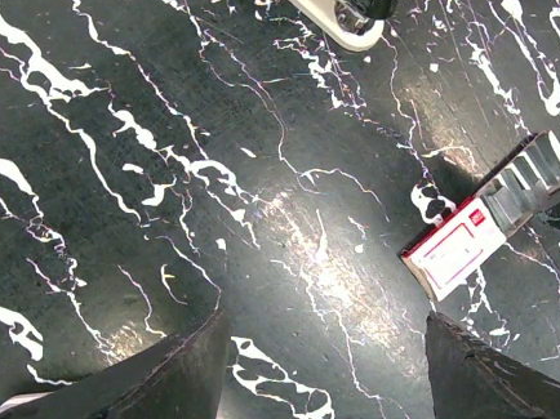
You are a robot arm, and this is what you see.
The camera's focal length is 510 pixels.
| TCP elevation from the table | 17.8 centimetres |
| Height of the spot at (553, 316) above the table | 0.0 centimetres |
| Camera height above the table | 32.0 centimetres |
